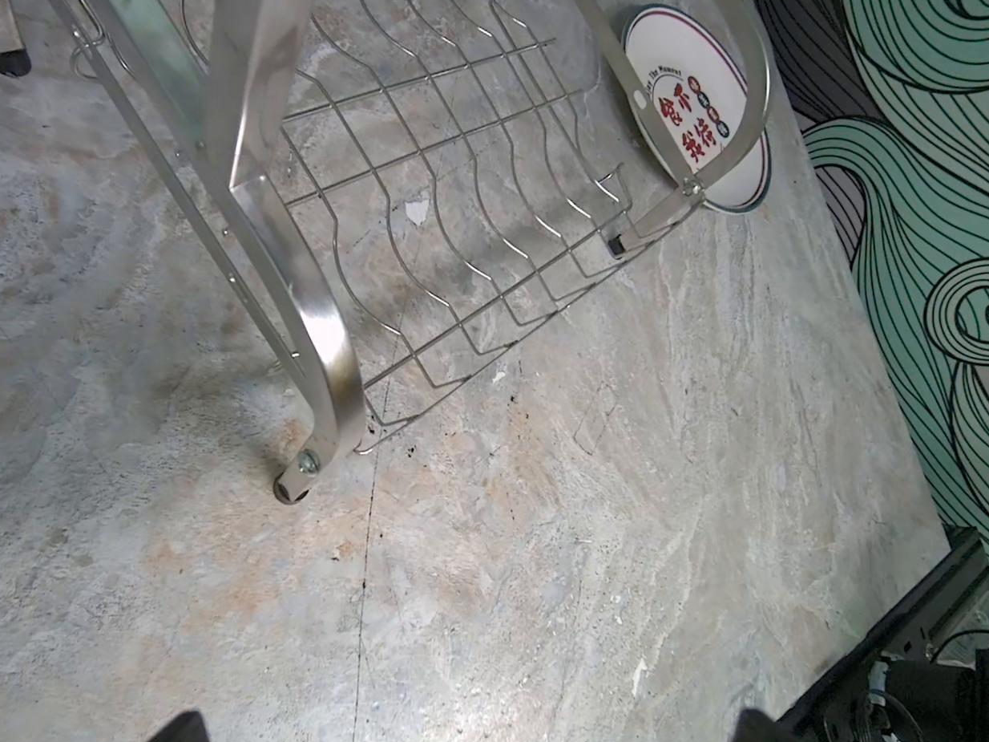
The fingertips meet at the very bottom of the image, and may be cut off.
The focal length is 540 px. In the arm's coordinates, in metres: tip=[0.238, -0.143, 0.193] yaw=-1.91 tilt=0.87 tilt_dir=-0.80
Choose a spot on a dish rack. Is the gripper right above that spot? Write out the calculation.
Dish rack: at (355, 115)
Where the gripper would land: (279, 649)
Gap right in the picture ≈ 0.019 m
Gap up in the picture ≈ 0.293 m
Picture right, in the arm's axes = (cos(yaw), sin(yaw)) = (cos(-1.91), sin(-1.91)) = (-0.333, -0.943)
Picture up, in the arm's axes = (-sin(yaw), cos(yaw)) = (0.943, -0.333)
Move = gap right * picture right + gap up * picture up = 0.019 * (-0.333, -0.943) + 0.293 * (0.943, -0.333) = (0.270, -0.115) m
Target = tip + move = (0.238, -0.143) + (0.270, -0.115) = (0.508, -0.258) m
Length of the move = sqrt(0.270^2 + (-0.115)^2) = 0.293 m
Lined up (within 0.02 m)? 0.293 >= 0.02, so no
